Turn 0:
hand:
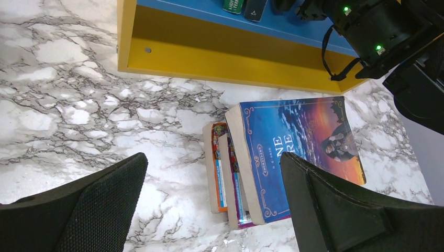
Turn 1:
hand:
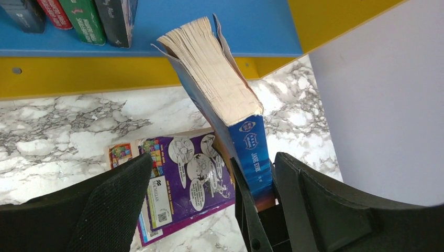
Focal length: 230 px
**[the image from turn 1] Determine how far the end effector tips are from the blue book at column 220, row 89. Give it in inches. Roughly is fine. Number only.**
2

